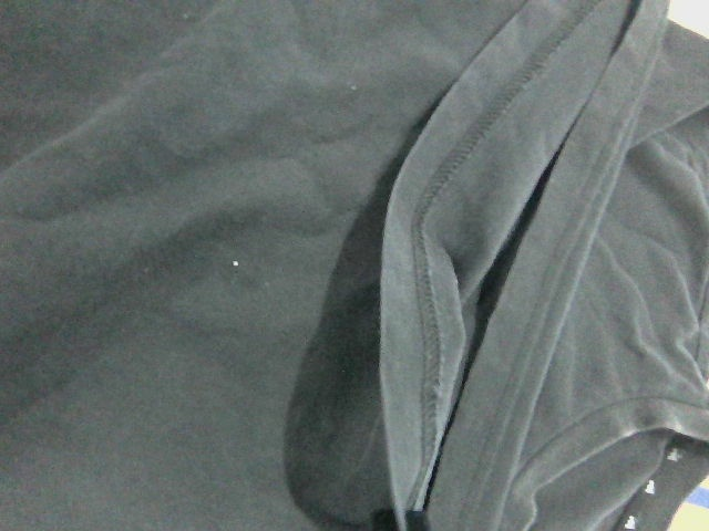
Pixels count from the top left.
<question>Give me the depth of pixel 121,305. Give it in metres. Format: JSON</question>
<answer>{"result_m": 0.151}</answer>
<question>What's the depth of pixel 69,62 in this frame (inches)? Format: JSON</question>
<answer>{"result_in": 5.8}</answer>
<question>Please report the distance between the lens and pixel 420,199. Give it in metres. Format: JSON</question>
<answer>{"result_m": 0.188}</answer>
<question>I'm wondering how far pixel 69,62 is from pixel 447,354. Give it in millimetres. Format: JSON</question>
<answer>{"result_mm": 147}</answer>
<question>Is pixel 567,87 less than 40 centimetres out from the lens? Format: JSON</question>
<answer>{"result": true}</answer>
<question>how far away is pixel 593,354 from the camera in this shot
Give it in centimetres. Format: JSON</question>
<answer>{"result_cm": 22.8}</answer>
